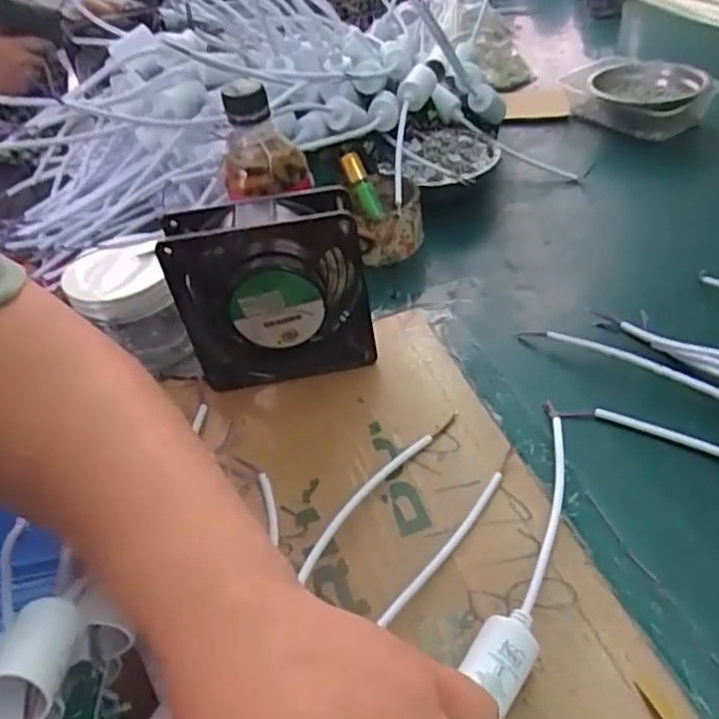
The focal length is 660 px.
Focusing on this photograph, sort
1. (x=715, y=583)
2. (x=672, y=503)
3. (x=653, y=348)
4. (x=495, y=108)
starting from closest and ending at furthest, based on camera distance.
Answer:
(x=715, y=583), (x=672, y=503), (x=653, y=348), (x=495, y=108)

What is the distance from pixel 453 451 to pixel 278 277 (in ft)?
0.503

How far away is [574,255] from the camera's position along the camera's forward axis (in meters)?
0.577

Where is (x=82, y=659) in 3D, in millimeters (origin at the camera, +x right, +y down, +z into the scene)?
(-123, 136, 304)

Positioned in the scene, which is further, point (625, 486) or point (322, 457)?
point (322, 457)

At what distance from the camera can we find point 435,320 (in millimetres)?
512

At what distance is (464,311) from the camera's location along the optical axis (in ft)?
1.738

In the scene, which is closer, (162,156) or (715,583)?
(715,583)

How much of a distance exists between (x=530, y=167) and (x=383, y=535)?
17.34 inches

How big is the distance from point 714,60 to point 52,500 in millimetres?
998

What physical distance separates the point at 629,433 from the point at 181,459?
267 millimetres

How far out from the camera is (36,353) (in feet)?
1.023

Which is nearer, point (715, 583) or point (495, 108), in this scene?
point (715, 583)

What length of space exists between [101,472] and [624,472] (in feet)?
0.913

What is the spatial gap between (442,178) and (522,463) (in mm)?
305

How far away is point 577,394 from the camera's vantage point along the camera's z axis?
17.63 inches

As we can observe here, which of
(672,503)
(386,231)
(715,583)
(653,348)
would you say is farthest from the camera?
(386,231)

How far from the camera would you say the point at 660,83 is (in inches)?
27.71

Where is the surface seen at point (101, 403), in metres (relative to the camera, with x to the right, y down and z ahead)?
(-0.112, 0.020, 0.305)

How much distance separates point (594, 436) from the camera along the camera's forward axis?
39.5cm

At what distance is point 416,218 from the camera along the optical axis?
55.8 cm

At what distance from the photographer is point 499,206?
634mm

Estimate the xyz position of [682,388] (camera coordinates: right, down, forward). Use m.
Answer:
(0.209, 0.019, 0.401)
